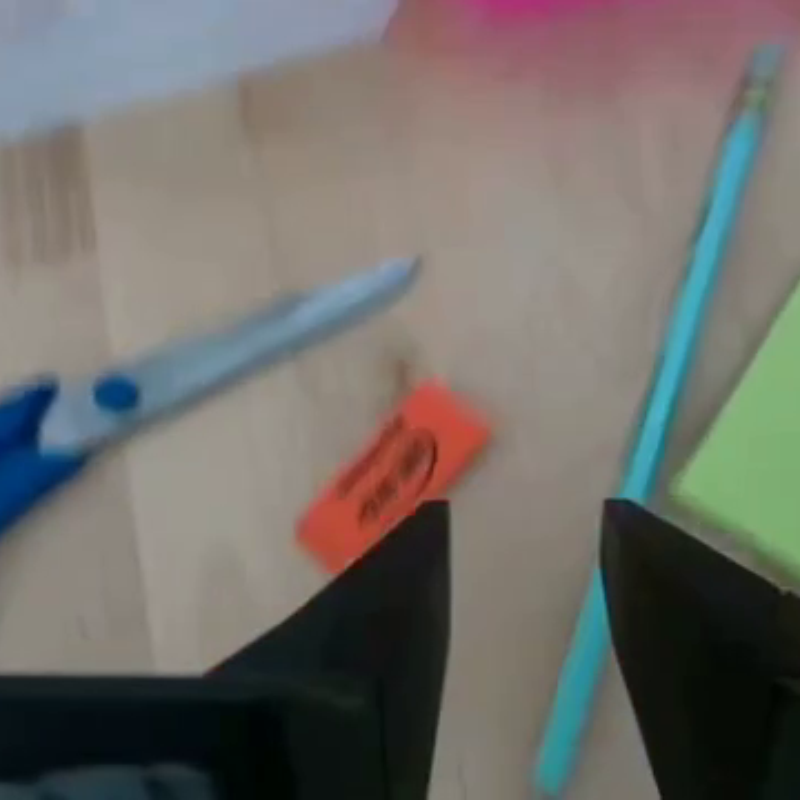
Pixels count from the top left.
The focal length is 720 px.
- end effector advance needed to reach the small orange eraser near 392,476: 5.0 cm.
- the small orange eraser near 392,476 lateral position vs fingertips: 2.4 cm left.
